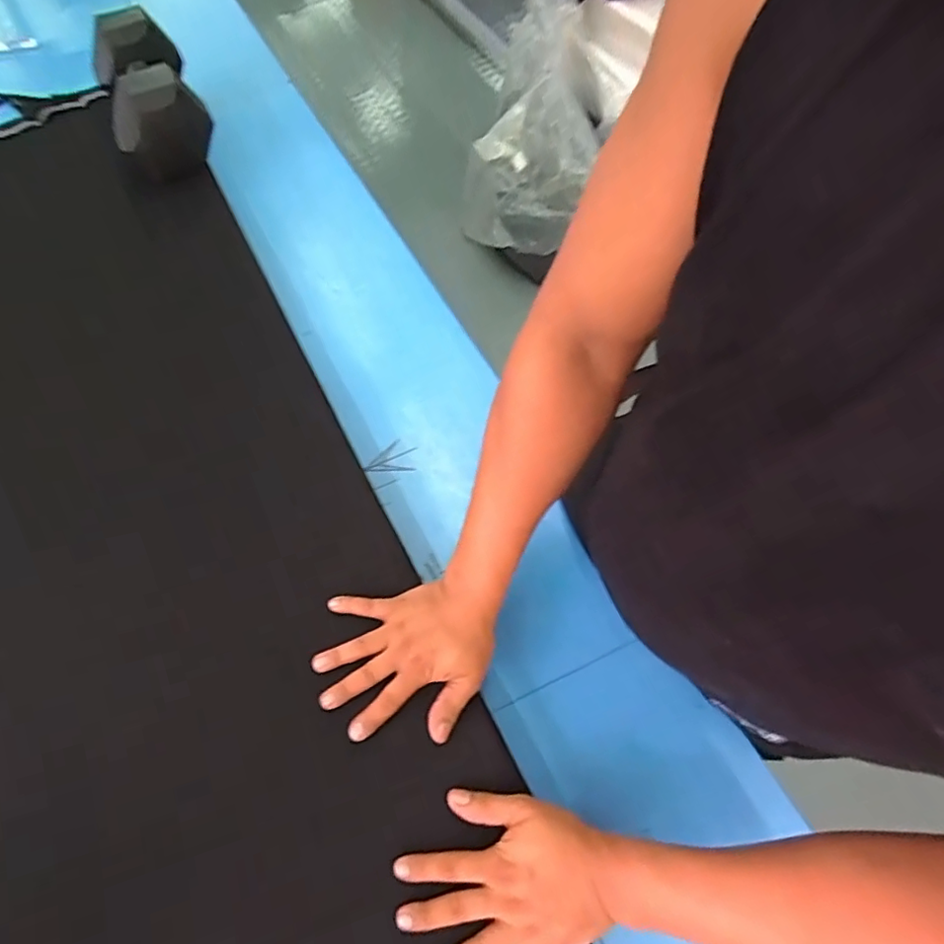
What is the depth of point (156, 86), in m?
0.807
